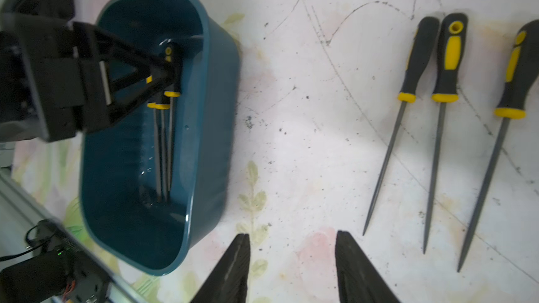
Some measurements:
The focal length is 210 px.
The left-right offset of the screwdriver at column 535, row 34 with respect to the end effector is 16 centimetres right.
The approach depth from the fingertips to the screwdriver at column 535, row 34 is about 9 centimetres.
